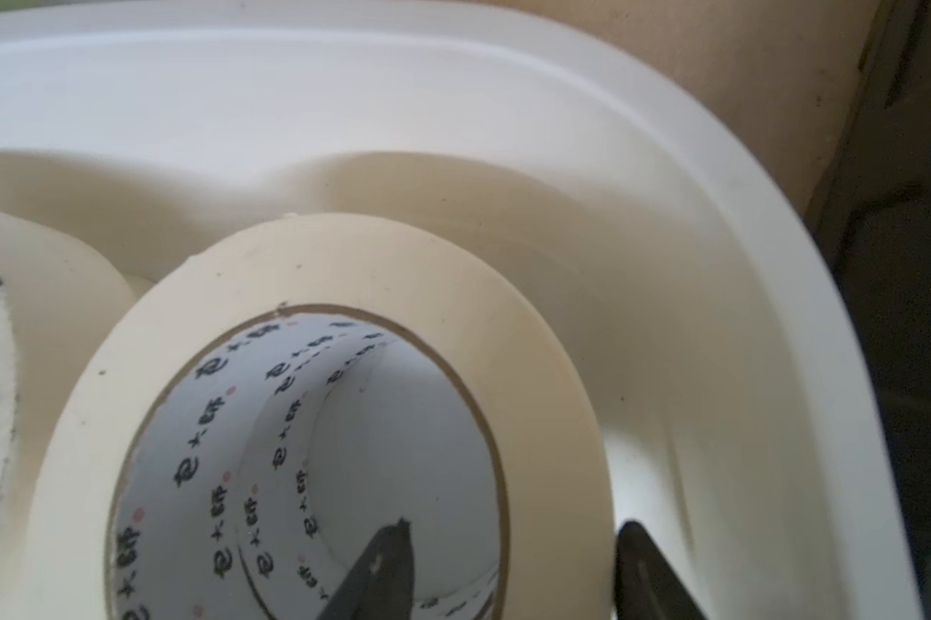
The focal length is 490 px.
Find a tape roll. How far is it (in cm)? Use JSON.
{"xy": [331, 384], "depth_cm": 16.6}
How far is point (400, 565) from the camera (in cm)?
8.7
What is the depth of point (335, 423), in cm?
16.7
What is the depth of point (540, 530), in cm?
8.5
